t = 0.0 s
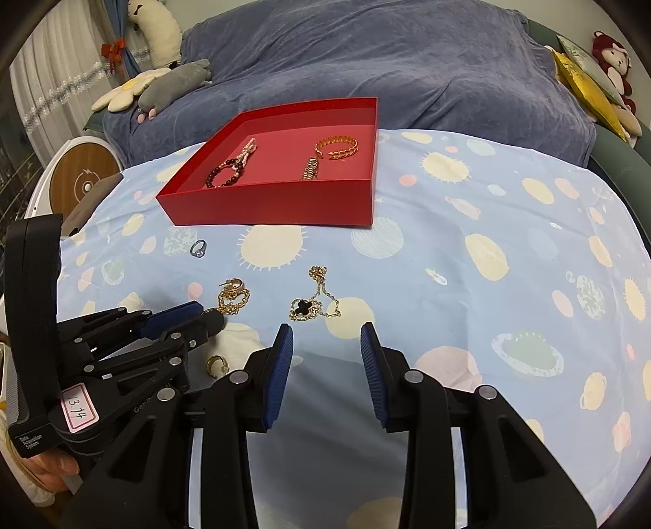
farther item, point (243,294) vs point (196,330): point (243,294)
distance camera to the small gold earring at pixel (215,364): 16.0 cm
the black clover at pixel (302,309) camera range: 18.1 cm
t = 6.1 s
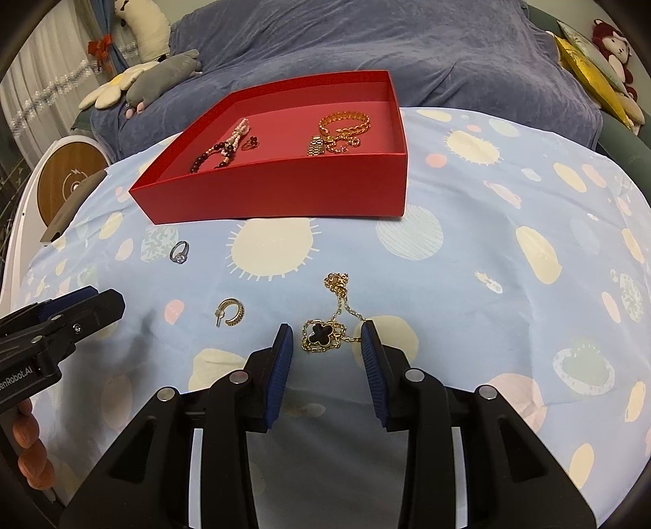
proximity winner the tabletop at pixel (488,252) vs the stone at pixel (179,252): the tabletop
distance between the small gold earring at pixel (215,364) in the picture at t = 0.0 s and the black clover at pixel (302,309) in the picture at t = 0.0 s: 7.9 cm
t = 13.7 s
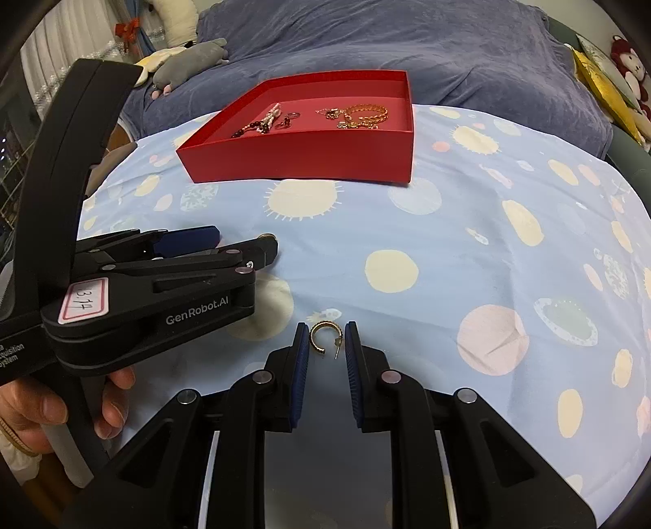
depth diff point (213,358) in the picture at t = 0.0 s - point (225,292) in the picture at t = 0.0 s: -3.5 cm
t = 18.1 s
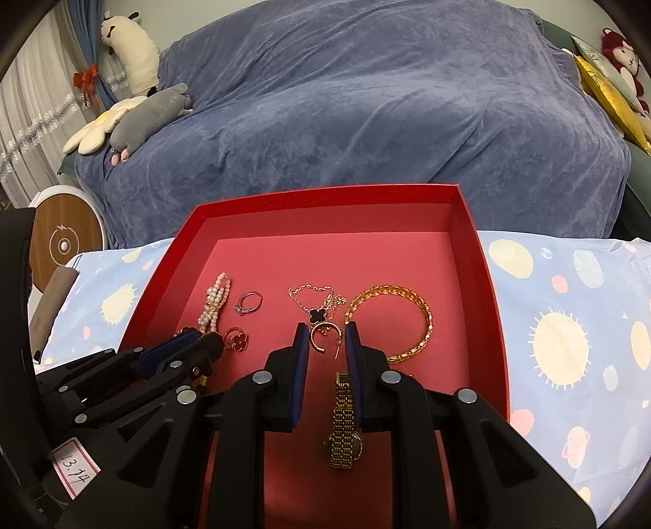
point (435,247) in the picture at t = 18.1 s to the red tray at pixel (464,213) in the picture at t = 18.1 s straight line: 4.5 cm
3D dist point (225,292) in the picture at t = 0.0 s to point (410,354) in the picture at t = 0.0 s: 15.2 cm
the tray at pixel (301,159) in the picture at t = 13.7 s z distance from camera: 20.1 cm
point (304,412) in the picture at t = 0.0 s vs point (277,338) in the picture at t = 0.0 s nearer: point (277,338) in the picture at t = 0.0 s
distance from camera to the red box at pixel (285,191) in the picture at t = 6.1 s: 15.9 cm
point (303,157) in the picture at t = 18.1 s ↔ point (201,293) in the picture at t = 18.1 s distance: 47.2 cm
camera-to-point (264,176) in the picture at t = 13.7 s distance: 22.8 cm
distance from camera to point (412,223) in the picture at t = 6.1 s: 16.3 cm
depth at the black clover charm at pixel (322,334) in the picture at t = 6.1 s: 12.8 cm
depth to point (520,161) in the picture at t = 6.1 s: 19.4 cm
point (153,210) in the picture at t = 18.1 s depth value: 75.6 cm
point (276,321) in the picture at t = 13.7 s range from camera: 14.5 cm
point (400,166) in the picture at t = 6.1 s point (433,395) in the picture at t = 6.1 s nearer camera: point (433,395) in the picture at t = 6.1 s
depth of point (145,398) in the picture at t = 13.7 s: 11.9 cm
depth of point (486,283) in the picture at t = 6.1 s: 12.9 cm
